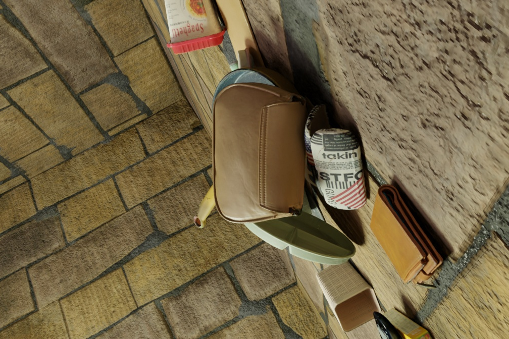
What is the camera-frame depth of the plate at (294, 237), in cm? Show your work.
Edges: (249, 223), (341, 263)
True span across the view ≈ 18.9 cm
Span in the image = √((341 − 249)² + (263 − 223)²) = 100 px
Focal length ≈ 460 px
Depth = focal length × true span / span in the image = 460 × 18.9 / 100 = 86.9 cm
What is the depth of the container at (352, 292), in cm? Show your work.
Edges: (332, 265), (362, 324)
True span across the view ≈ 14.2 cm
Span in the image = √((362 − 332)² + (324 − 265)²) = 66 px
Depth = focal length × true span / span in the image = 460 × 14.2 / 66 = 99.0 cm
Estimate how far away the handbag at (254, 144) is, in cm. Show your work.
Edges: (256, 82), (252, 222)
True span across the view ≈ 20.4 cm
Span in the image = √((256 − 252)² + (222 − 82)²) = 140 px
Depth = focal length × true span / span in the image = 460 × 20.4 / 140 = 67.0 cm
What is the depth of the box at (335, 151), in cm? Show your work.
Edges: (324, 105), (338, 209)
True span across the view ≈ 14.6 cm
Span in the image = √((338 − 324)² + (209 − 105)²) = 105 px
Depth = focal length × true span / span in the image = 460 × 14.6 / 105 = 64.0 cm
